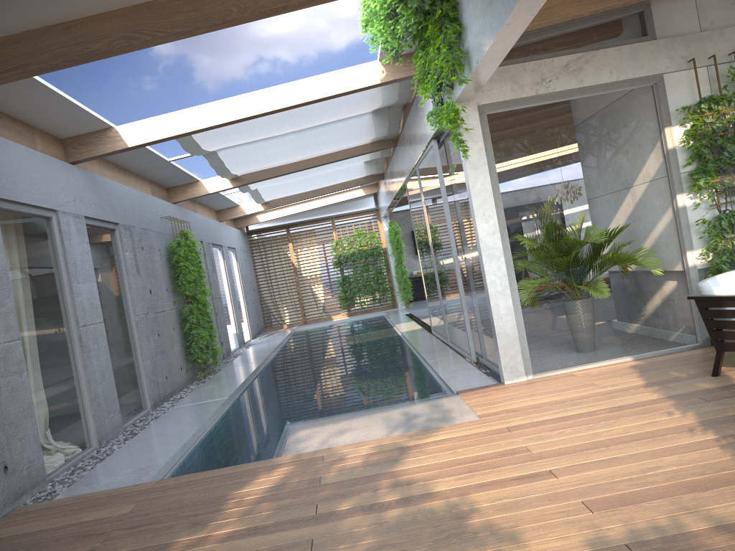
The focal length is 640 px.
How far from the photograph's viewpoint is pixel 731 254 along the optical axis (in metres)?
5.94

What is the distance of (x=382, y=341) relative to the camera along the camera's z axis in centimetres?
1196

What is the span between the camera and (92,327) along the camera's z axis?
6.86 meters

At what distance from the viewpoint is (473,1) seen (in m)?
4.71

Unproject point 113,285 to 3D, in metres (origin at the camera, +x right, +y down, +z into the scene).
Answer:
(-3.14, 0.13, 7.86)

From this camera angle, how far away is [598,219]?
6119 mm

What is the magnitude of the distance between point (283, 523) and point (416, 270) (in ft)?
58.7

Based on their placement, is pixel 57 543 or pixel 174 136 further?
pixel 174 136

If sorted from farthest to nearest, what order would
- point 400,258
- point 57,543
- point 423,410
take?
point 400,258 → point 423,410 → point 57,543

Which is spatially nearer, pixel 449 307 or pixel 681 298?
pixel 681 298

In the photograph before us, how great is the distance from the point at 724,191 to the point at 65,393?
21.5ft

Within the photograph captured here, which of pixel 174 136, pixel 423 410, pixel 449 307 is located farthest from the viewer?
pixel 449 307

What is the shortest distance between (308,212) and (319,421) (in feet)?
45.8

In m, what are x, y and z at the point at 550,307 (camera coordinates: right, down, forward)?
(1.76, 0.31, 6.11)

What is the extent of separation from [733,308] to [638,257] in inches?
50.9

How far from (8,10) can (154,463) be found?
3651 millimetres

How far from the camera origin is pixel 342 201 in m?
19.5

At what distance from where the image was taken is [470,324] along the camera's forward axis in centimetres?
785

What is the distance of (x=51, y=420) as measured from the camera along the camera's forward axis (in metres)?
5.76

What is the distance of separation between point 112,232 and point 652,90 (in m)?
6.48

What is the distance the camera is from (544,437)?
4.24m

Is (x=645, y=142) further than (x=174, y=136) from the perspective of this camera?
No

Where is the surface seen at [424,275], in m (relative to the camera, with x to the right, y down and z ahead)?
(0.98, -0.01, 10.94)
